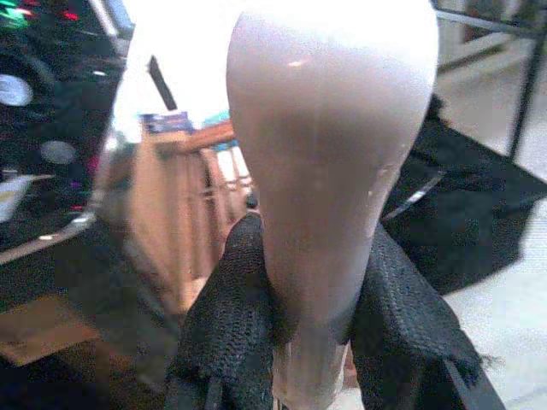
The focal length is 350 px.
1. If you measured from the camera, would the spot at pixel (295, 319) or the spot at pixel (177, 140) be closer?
the spot at pixel (295, 319)
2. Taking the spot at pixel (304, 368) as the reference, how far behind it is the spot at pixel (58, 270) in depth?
26.1 centimetres
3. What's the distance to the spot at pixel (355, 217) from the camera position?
5.5 centimetres
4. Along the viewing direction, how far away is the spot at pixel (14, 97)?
59.0 centimetres
